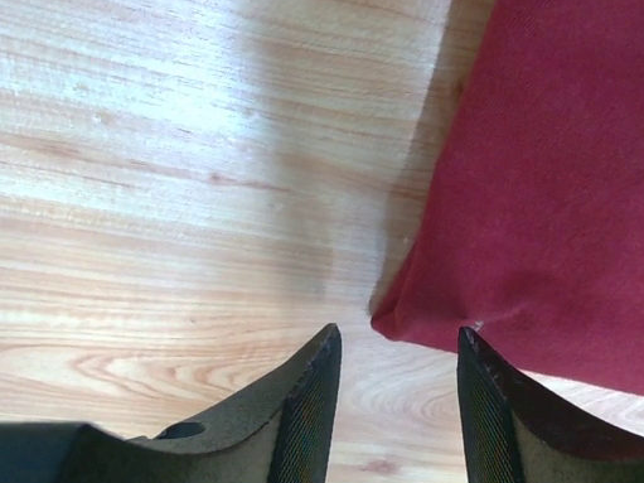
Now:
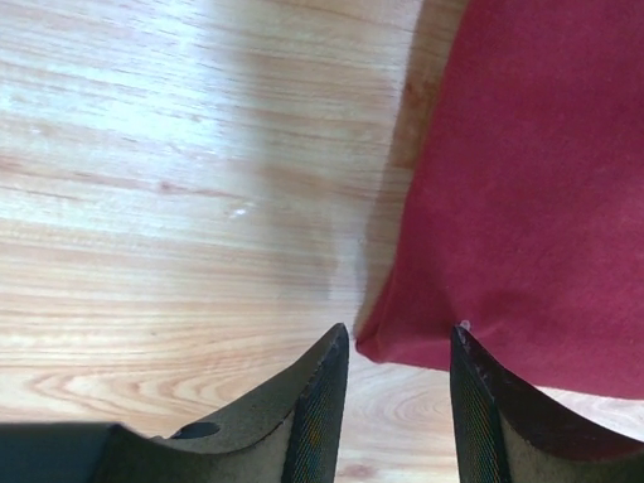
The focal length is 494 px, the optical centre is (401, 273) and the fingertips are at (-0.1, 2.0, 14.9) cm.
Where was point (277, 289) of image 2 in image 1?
[316, 282]
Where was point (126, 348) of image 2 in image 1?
[165, 334]
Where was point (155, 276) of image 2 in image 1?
[199, 265]
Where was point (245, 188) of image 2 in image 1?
[291, 182]
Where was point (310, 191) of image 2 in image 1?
[354, 187]
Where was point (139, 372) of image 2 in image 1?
[176, 357]
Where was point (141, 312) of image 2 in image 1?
[183, 299]
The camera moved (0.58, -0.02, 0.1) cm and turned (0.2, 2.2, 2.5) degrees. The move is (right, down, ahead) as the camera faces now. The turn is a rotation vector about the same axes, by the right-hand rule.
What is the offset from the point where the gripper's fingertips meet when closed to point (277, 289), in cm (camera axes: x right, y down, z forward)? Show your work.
In image 1: (316, 282)
Lens distortion: small
Corrected for the turn = (316, 282) rotated by (-0.2, -2.2, -2.5) degrees = (297, 288)
Shift in x = 297 − 277 = 20 px
Pixels from centre = 297 − 401 = -104 px
Depth = (focal length × move right − pixels from centre × move ahead) / shift = (494 × 0.58 − (-104) × 0.1) / 20 = (286.52 − (-10.4)) / 20 = 296.92 / 20 = 14.8 cm
Right of the camera = (x − centre x) × depth / focal length = (277 − 401) × 14.8 / 494 = -3.7 cm
Down from the camera = (y − centre y) × depth / focal length = (289 − 273) × 14.8 / 494 = 0.5 cm
From the fingertips = (right, down, depth) − fingertips = (-3.7, 0.5, 14.8) − (-0.1, 2.0, 14.9) = (-3.6, -1.5, -0.1) cm
Between the fingers? maybe
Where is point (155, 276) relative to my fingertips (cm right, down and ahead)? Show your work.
In image 1: (199, 265)
Lens distortion: small
Corrected for the turn = (199, 265) rotated by (-0.2, -2.2, -2.5) degrees = (176, 276)
Shift in x = 176 − 155 = 21 px
Pixels from centre = 176 − 401 = -225 px
Depth = (focal length × move right − pixels from centre × move ahead) / shift = (494 × 0.58 − (-225) × 0.1) / 21 = (286.52 − (-22.5)) / 21 = 309.02 / 21 = 14.7 cm
Right of the camera = (x − centre x) × depth / focal length = (155 − 401) × 14.7 / 494 = -7.3 cm
Down from the camera = (y − centre y) × depth / focal length = (276 − 273) × 14.7 / 494 = 0.1 cm
From the fingertips = (right, down, depth) − fingertips = (-7.3, 0.1, 14.7) − (-0.1, 2.0, 14.9) = (-7.2, -1.9, -0.2) cm
Between the fingers? no
